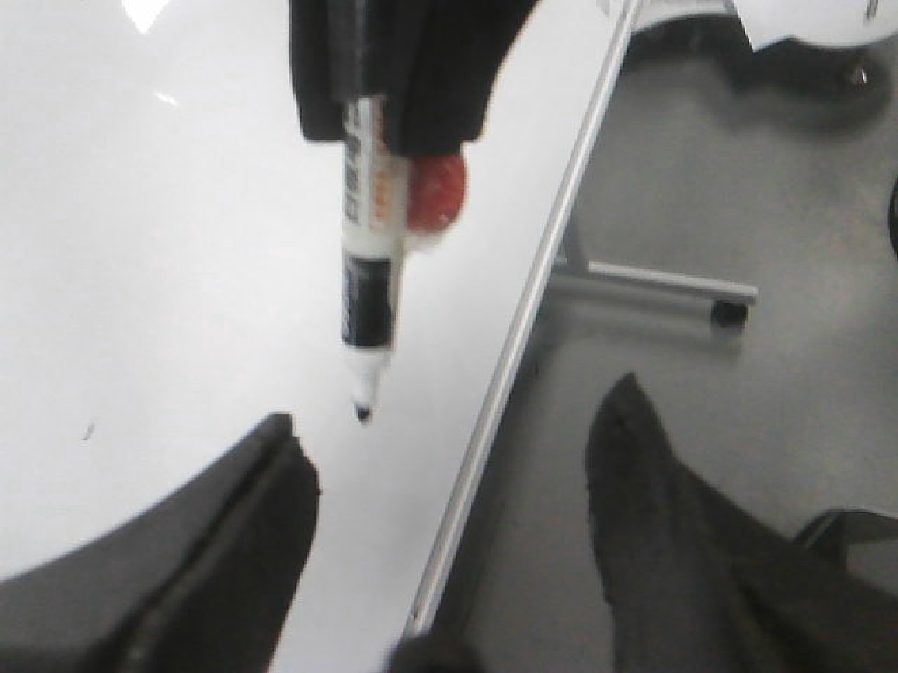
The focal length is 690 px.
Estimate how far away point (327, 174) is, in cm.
39.3
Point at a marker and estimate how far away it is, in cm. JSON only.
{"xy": [375, 178], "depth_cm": 14.0}
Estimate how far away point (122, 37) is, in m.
0.339
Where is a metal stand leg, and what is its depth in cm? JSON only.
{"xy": [731, 297], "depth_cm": 120.7}
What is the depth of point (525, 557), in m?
1.136
